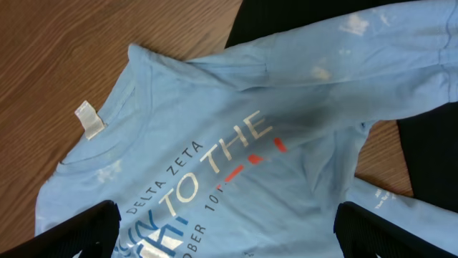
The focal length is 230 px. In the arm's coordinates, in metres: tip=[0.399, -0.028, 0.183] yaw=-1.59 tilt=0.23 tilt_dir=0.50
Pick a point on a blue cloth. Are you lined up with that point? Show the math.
Blue cloth: at (244, 121)
Spot straight below the gripper: (246, 121)
Gap right in the image ≈ -0.002 m
Gap up in the image ≈ 0.000 m
Image right, in the arm's axes = (cos(yaw), sin(yaw)) = (cos(-1.59), sin(-1.59)) = (-0.019, -1.000)
Image up, in the arm's axes = (-sin(yaw), cos(yaw)) = (1.000, -0.019)
Move = gap right · image right + gap up · image up = -0.002 · (-0.019, -1.000) + 0.000 · (1.000, -0.019) = (0.000, 0.002) m
New position = tip + move = (0.399, -0.028) + (0.000, 0.002) = (0.399, -0.026) m
Length of the move = √(0.000² + 0.002²) = 0.002 m
Lined up (within 0.02 m)? 0.002 < 0.02, so yes
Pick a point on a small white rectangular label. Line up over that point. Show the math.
Small white rectangular label: at (91, 121)
Spot straight below the gripper: (246, 121)
Gap right in the image ≈ -0.206 m
Gap up in the image ≈ -0.007 m
Image right, in the arm's axes = (cos(yaw), sin(yaw)) = (cos(-1.59), sin(-1.59)) = (-0.019, -1.000)
Image up, in the arm's axes = (-sin(yaw), cos(yaw)) = (1.000, -0.019)
Move = gap right · image right + gap up · image up = -0.206 · (-0.019, -1.000) + (-0.007) · (1.000, -0.019) = (-0.003, 0.206) m
New position = tip + move = (0.399, -0.028) + (-0.003, 0.206) = (0.396, 0.178) m
Length of the move = √((-0.003)² + 0.206²) = 0.206 m
Lined up before the move (within 0.02 m)? 0.206 ≥ 0.02, so no
